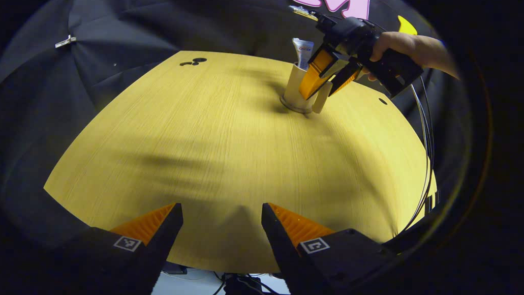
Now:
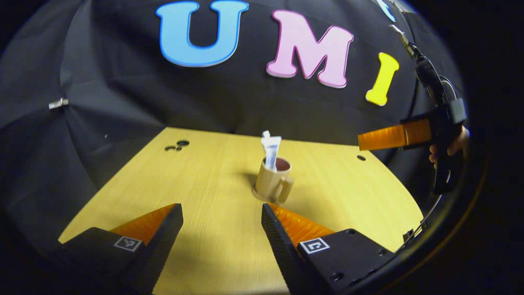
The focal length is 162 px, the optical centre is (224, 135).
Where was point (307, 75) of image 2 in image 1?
[332, 9]
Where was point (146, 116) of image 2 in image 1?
[159, 41]
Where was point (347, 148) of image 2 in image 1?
[371, 90]
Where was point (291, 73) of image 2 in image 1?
[316, 4]
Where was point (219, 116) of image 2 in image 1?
[239, 39]
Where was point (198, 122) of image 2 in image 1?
[217, 46]
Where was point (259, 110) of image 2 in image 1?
[283, 30]
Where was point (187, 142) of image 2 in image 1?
[204, 59]
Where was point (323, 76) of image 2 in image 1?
[347, 13]
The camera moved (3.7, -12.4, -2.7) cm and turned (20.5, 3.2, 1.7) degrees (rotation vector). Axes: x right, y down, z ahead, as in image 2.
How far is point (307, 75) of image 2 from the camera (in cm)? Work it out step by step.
Same point in image 1: (332, 9)
Lens distortion: too large to triangulate
Depth by eye ≈ 52.4 cm
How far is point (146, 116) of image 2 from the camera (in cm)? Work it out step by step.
Same point in image 1: (159, 41)
Lens distortion: too large to triangulate
Depth by eye ≈ 67.8 cm
